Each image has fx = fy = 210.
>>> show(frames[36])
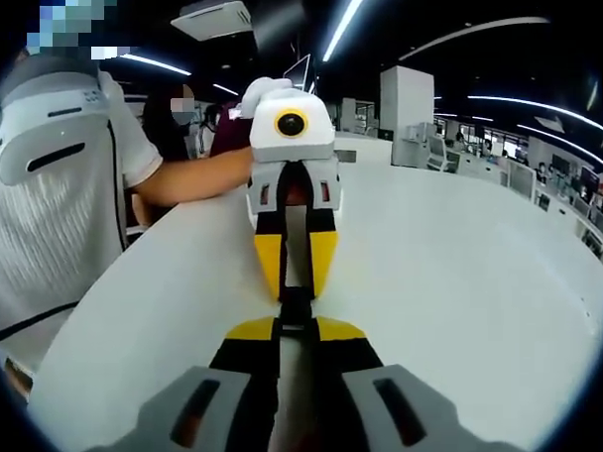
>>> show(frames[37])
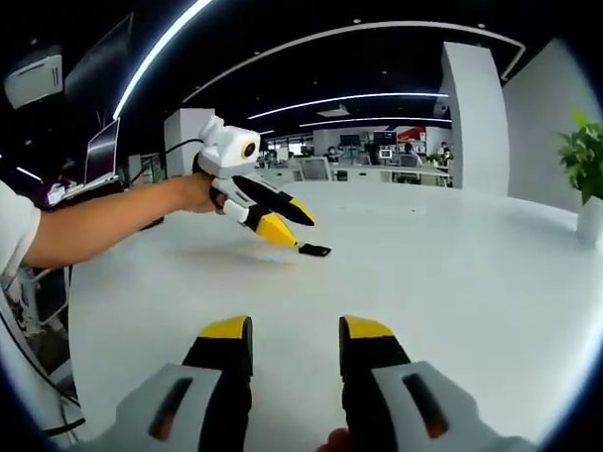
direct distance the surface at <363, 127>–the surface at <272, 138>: 92 in
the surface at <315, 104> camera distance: 179 in
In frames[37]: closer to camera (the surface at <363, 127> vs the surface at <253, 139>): the surface at <253, 139>
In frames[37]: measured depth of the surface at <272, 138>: 195 in
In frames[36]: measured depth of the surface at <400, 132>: 152 in
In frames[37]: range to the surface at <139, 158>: 162 in
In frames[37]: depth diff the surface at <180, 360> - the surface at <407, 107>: -161 in
